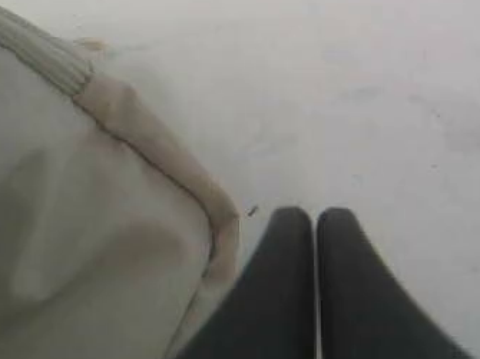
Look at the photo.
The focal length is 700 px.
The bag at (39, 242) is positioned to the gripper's left.
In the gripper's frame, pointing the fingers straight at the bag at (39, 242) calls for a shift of 9.1 cm to the left and 6.7 cm down.
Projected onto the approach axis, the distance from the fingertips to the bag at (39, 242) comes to 11.2 cm.
